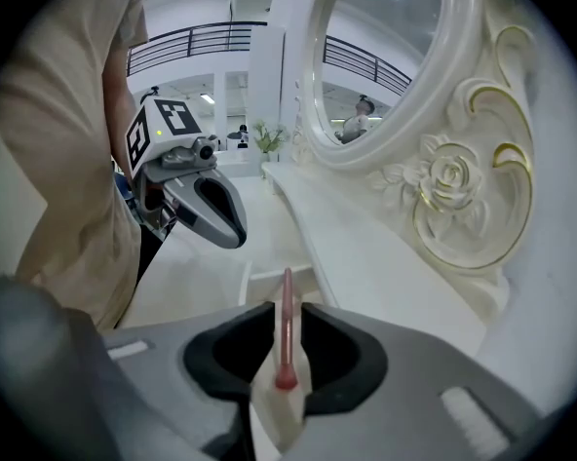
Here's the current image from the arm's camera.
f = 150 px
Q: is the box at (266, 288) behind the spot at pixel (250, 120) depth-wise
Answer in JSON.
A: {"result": false}
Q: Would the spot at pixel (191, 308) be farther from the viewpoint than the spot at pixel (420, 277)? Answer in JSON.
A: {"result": true}
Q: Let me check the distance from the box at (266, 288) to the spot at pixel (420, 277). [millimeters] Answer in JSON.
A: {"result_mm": 169}
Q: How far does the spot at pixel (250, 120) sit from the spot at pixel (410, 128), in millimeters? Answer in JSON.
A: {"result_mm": 1215}
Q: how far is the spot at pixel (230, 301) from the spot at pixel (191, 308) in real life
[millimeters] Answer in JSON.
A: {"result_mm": 60}
